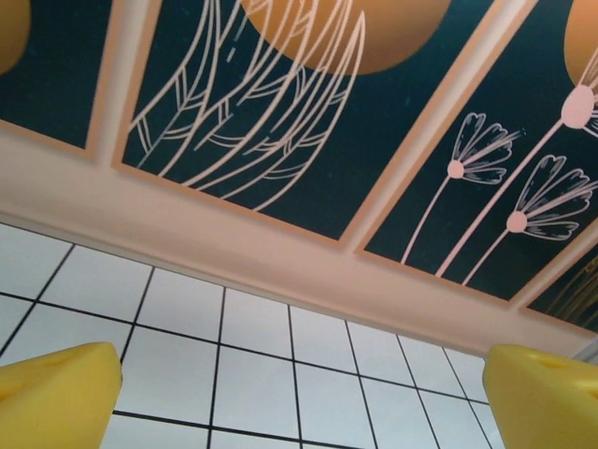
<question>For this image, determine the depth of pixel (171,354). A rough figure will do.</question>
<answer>41 cm.</answer>
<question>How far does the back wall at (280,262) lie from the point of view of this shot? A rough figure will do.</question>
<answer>55 cm.</answer>
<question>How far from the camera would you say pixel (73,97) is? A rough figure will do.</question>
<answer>41 cm.</answer>
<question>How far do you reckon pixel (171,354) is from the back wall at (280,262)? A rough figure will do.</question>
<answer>21 cm.</answer>
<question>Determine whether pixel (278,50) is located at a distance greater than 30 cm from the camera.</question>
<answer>Yes.</answer>
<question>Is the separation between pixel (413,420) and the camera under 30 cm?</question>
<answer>No.</answer>
